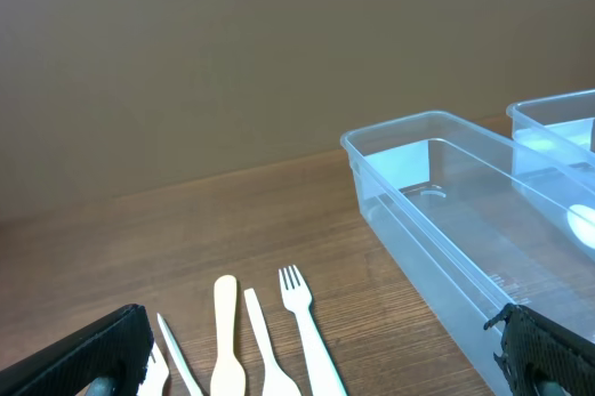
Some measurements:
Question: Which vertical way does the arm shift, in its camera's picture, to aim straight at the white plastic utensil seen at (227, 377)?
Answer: down

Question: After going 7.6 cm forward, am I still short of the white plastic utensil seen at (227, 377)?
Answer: yes

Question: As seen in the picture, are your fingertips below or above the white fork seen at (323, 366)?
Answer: above

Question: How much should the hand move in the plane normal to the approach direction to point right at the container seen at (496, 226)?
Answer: right 17.8 cm / down 13.4 cm

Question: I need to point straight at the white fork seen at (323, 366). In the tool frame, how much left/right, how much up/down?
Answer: left 0.3 cm / down 17.1 cm

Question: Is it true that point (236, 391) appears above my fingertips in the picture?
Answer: no

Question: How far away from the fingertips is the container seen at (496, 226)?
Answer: 34.7 cm

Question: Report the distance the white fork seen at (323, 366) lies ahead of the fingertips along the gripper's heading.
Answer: 12.3 cm

